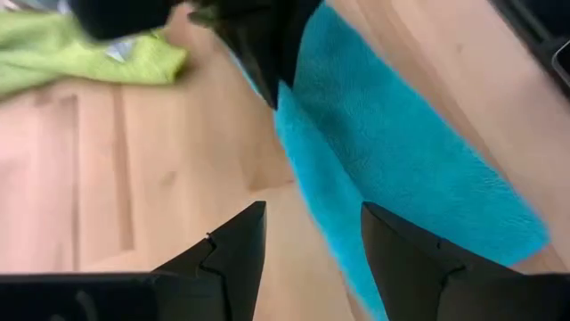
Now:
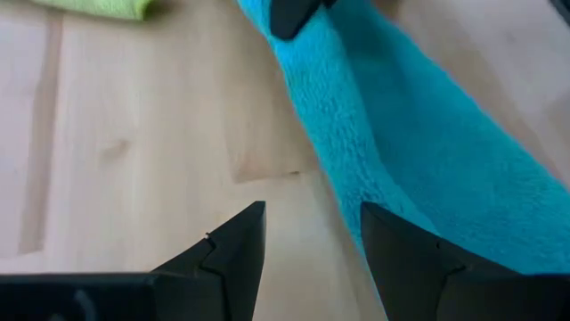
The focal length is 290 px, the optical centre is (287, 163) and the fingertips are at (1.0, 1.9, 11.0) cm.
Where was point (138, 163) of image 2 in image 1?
[184, 187]
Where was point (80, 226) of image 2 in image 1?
[155, 233]
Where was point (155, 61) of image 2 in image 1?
[185, 113]
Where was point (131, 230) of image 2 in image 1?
[186, 233]
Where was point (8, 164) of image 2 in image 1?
[104, 197]
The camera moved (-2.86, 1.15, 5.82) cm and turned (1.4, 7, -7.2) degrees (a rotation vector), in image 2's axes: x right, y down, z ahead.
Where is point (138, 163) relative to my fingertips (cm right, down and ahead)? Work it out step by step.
In image 1: (184, 187)
Lens distortion: small
With the camera's turn undone = (184, 187) rotated by (-1.4, -7, 7.2) degrees = (139, 179)
Shift in y = 179 - 163 = 16 px
Pixels from centre = 179 - 163 = 16 px
Depth = (focal length * move down - pixels from centre * move ahead) / shift = (290 * 1.15 - 16 * 5.82) / 16 = (333.5 - 93.12) / 16 = 240.38 / 16 = 15.0 cm
Right of the camera = (x - centre x) * depth / focal length = (138 - 287) * 15.0 / 290 = -7.7 cm
Down from the camera = (y - centre y) * depth / focal length = (163 - 163) * 15.0 / 290 = 0.0 cm
Offset = (right, down, depth) - fingertips = (-7.7, 0.0, 15.0) - (1.0, 1.9, 11.0) = (-8.7, -1.9, 4.0) cm
Between the fingers? no
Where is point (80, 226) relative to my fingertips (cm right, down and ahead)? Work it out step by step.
In image 1: (155, 233)
Lens distortion: small
With the camera's turn undone = (155, 233) rotated by (-1.4, -7, 7.2) degrees = (100, 225)
Shift in x = 100 - 80 = 20 px
Pixels from centre = 100 - 287 = -187 px
Depth = (focal length * move right - pixels from centre * move ahead) / shift = (290 * (-2.86) - (-187) * 5.82) / 20 = (-829.4 - (-1088.34)) / 20 = 258.94 / 20 = 12.9 cm
Right of the camera ~ -9.4 cm
Down from the camera ~ 2.9 cm
Offset = (right, down, depth) - fingertips = (-9.4, 2.9, 12.9) - (1.0, 1.9, 11.0) = (-10.4, 1.0, 1.9) cm
Between the fingers? no
